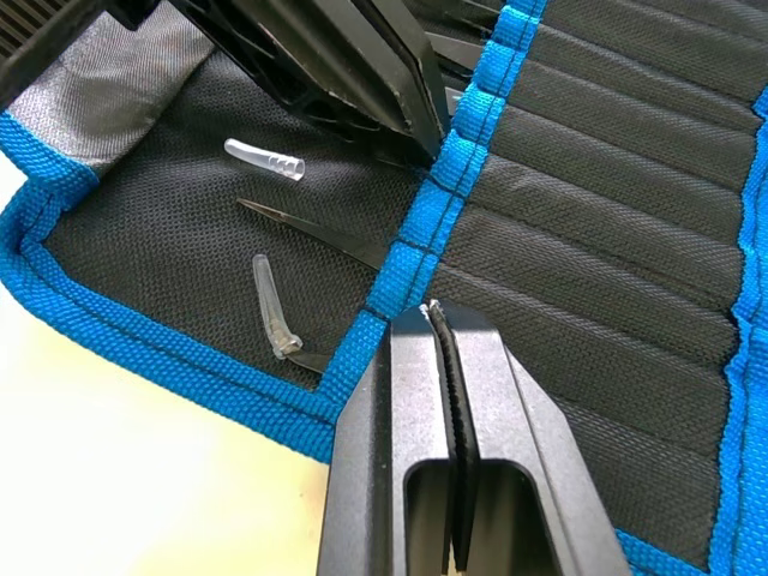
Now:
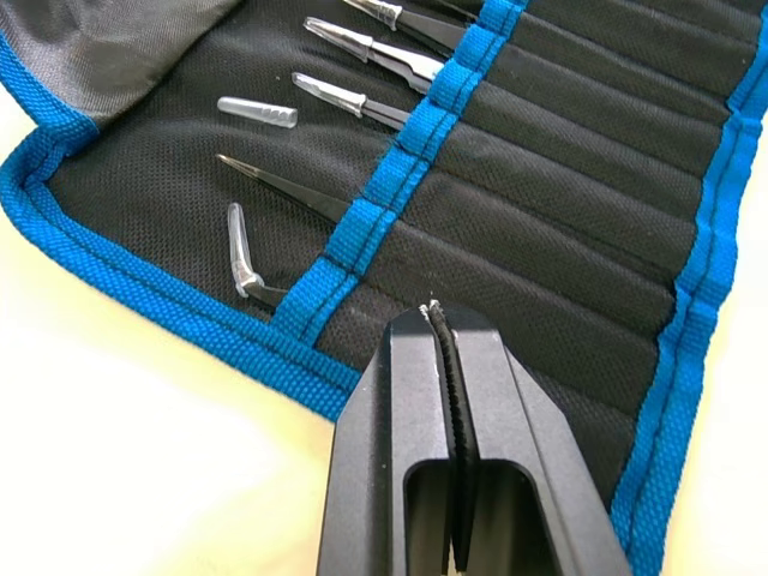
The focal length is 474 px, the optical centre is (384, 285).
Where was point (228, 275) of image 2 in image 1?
[261, 336]
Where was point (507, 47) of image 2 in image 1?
[527, 64]
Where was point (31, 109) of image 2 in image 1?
[22, 163]
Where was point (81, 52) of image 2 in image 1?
[68, 91]
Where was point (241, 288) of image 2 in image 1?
[279, 352]
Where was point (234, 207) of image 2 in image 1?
[259, 258]
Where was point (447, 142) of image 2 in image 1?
[481, 175]
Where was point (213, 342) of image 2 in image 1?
[255, 417]
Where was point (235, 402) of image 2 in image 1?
[285, 482]
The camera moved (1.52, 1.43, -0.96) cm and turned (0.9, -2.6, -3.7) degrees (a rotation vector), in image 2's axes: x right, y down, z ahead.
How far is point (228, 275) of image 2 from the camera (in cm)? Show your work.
Match in image 1: (261, 336)
Lens distortion: small
With the camera's turn undone = (261, 336) rotated by (-0.9, 2.6, 3.7) degrees = (280, 336)
Parallax in y = 336 - 275 = 61 px
Pixels from centre = 336 - 285 = 51 px
Depth = (focal length * move down - pixels from centre * move ahead) / parallax = (474 * 1.43 - 51 * (-0.96)) / 61 = (677.82 - (-48.96)) / 61 = 726.78 / 61 = 11.9 cm
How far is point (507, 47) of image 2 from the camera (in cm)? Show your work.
Match in image 1: (527, 64)
Lens distortion: small
With the camera's turn undone = (527, 64) rotated by (-0.9, 2.6, 3.7) degrees = (564, 80)
Parallax in x = 564 - 507 = 57 px
Pixels from centre = 564 - 384 = 180 px
Depth = (focal length * move right - pixels from centre * move ahead) / parallax = (474 * 1.52 - 180 * (-0.96)) / 57 = (720.48 - (-172.8)) / 57 = 893.28 / 57 = 15.7 cm
